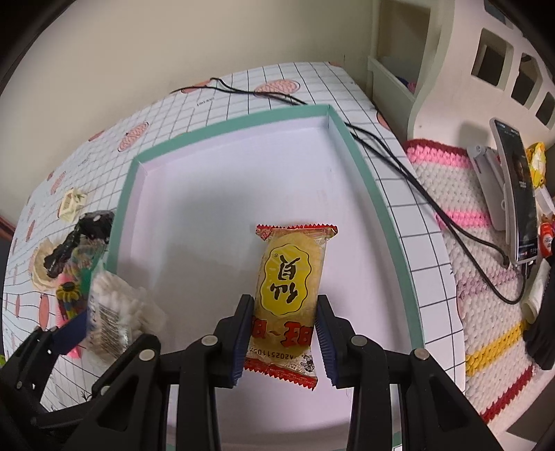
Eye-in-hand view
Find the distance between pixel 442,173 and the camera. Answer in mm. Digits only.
173
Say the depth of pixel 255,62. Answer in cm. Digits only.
30.8
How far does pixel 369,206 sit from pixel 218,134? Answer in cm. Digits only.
16.3
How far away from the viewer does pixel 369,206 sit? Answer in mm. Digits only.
150
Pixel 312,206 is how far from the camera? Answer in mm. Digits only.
167
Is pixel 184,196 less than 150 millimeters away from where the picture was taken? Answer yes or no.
no
